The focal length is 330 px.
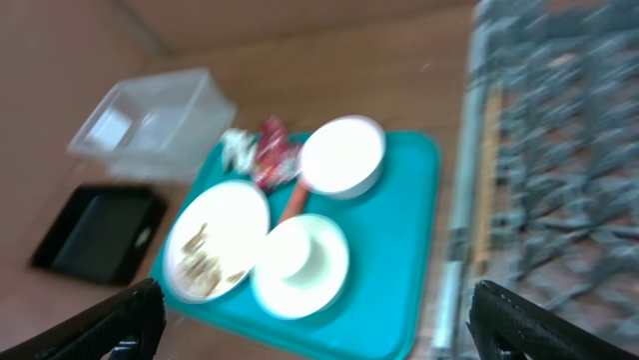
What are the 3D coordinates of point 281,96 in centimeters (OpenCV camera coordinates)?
(-7.0, -16.2, 63.9)

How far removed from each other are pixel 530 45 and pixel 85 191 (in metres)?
0.872

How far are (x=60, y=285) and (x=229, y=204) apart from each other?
0.386 meters

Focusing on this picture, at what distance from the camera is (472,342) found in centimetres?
29.7

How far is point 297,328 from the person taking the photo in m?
0.384

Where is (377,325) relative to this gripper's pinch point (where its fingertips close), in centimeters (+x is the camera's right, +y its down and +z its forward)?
(6.7, 12.4, 25.6)

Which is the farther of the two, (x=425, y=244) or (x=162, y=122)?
(x=162, y=122)

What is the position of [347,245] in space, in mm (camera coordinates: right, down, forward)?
(40, 85, 414)

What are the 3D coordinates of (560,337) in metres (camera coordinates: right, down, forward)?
(0.047, 0.031, 0.062)

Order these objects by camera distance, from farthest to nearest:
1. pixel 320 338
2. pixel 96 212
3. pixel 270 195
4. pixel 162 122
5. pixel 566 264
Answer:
pixel 162 122 > pixel 96 212 > pixel 270 195 > pixel 320 338 > pixel 566 264

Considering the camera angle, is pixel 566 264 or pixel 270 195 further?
pixel 270 195

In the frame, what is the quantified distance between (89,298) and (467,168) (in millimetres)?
630

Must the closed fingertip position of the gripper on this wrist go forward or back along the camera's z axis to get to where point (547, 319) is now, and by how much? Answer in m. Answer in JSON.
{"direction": "back", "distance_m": 0.027}

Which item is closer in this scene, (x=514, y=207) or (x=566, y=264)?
(x=566, y=264)

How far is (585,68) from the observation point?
0.389 meters

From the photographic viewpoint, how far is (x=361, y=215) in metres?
0.429

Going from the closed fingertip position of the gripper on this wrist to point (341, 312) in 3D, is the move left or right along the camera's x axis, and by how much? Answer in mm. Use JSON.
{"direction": "right", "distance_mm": 29}

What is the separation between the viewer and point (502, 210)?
360 mm

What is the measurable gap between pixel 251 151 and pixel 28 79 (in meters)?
0.638

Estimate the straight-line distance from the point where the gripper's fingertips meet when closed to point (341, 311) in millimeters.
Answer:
305

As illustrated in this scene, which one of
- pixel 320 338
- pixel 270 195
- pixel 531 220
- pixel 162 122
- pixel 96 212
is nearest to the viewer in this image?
pixel 531 220

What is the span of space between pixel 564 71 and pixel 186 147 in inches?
22.30

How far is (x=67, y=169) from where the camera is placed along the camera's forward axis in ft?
2.743

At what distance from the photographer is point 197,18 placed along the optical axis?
0.820m

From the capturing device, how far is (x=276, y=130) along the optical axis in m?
0.544

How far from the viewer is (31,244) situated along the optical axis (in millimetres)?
724

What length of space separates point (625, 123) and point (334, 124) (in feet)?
1.090
